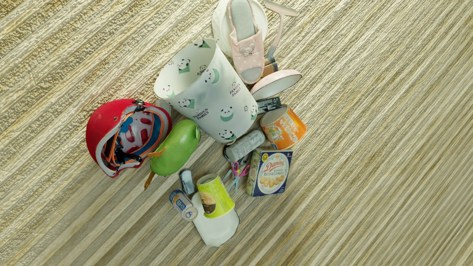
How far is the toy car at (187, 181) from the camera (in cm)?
115.5
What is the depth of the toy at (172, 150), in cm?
98.3
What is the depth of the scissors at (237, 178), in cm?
123.2
